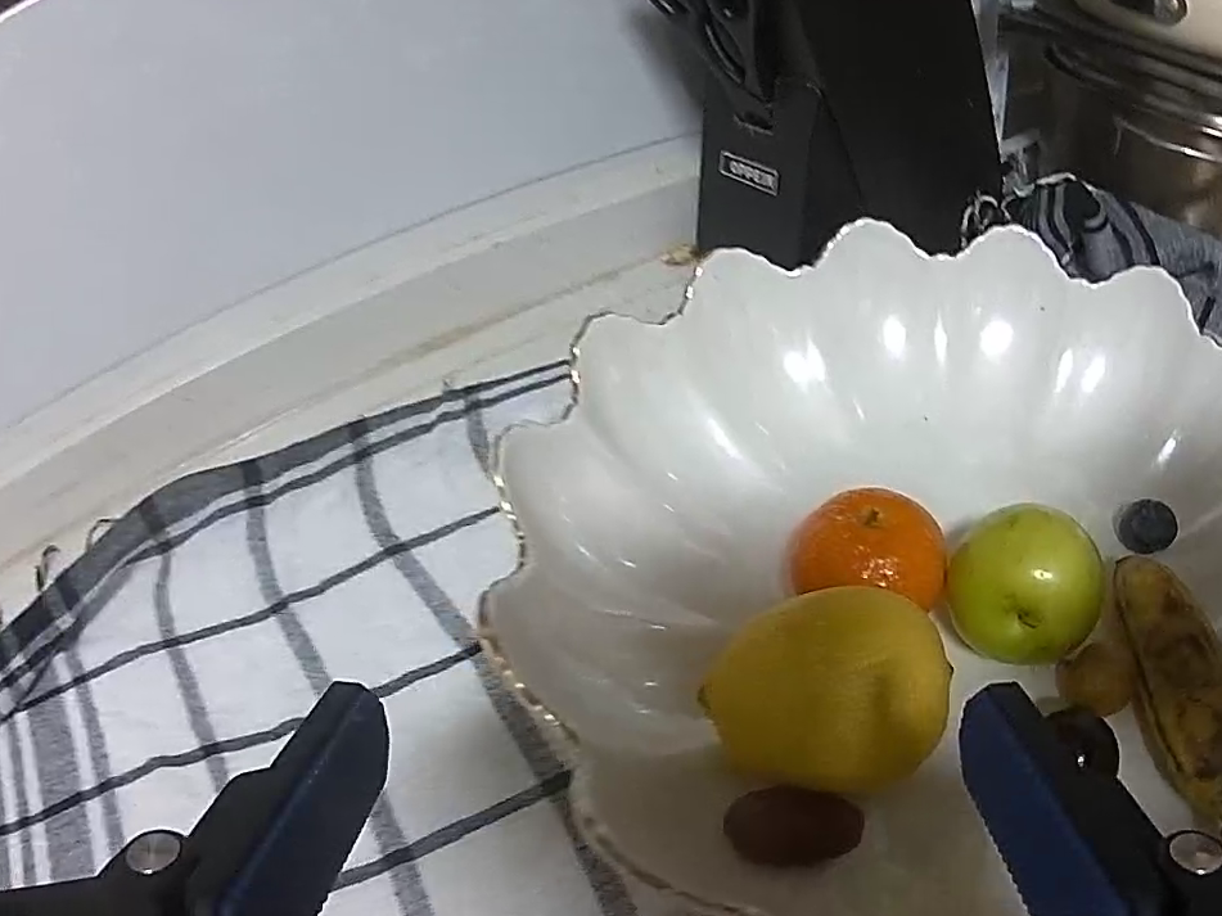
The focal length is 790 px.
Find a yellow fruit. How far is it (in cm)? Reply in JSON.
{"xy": [828, 695], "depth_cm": 17.9}
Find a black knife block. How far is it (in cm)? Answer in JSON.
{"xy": [878, 121], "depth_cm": 32.9}
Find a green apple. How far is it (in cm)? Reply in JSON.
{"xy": [1028, 568], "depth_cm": 20.4}
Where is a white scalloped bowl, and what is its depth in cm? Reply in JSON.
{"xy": [972, 383], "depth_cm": 30.3}
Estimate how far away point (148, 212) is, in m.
0.296
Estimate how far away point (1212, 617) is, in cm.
22.2
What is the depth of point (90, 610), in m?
0.285
